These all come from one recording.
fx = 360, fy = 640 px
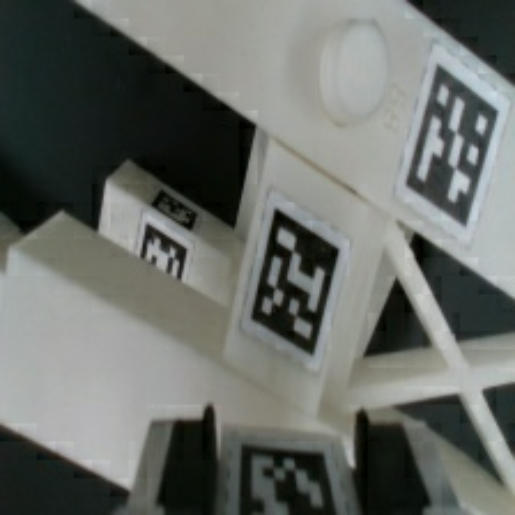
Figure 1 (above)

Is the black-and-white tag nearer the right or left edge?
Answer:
Right.
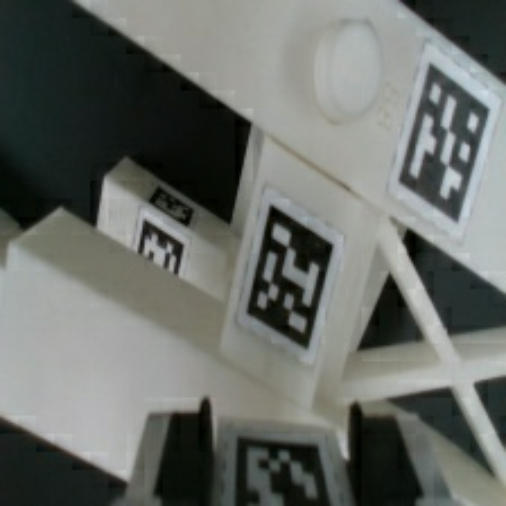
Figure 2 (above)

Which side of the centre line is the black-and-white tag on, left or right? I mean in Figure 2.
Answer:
Right.
